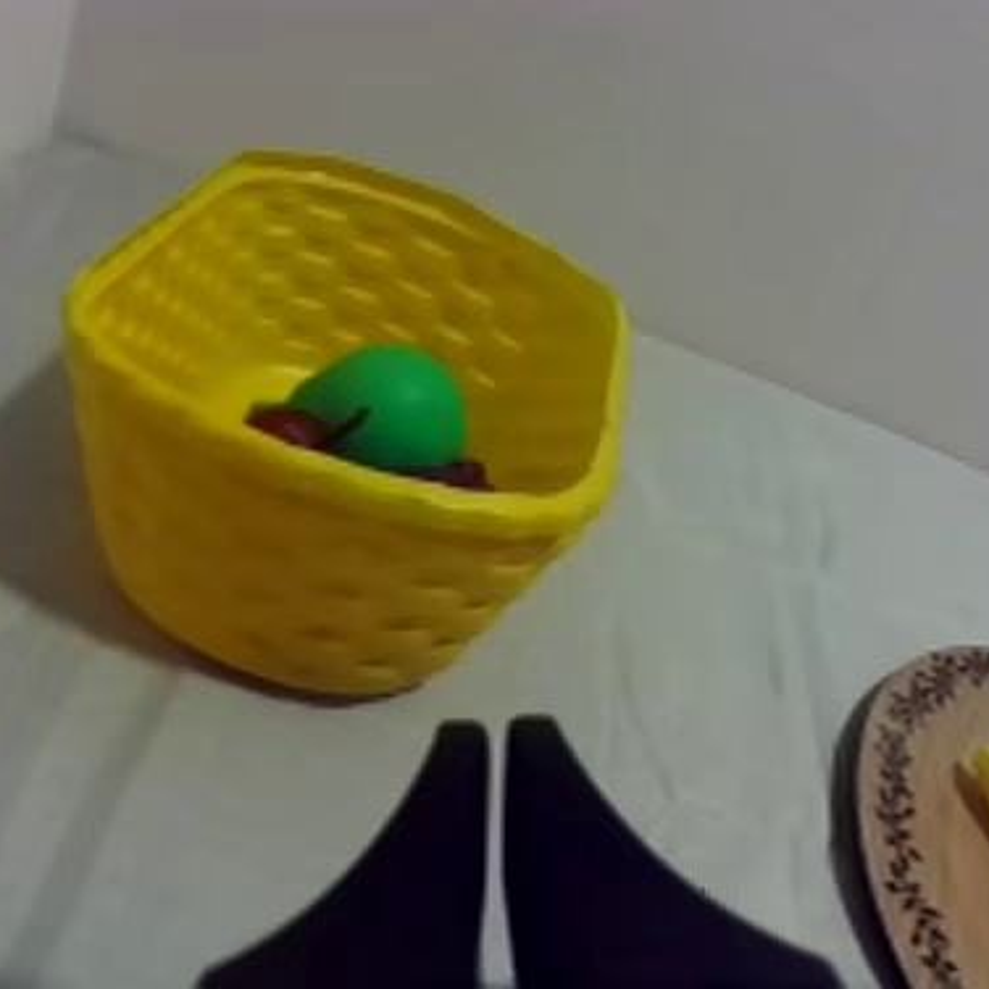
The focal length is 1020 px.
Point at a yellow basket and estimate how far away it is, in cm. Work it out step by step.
Pixel: (301, 566)
Edges: (71, 283), (562, 554)
Size in pixels = √((562 - 71)² + (554 - 283)²) = 561 px
Physical size ≈ 19.1 cm
Depth = focal length · physical size / size in pixels = 1020 · 19.1 / 561 = 34.7 cm
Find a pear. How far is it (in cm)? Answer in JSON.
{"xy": [390, 409], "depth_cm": 42.2}
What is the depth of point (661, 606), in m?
0.47
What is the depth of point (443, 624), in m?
0.35
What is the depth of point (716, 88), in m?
0.63
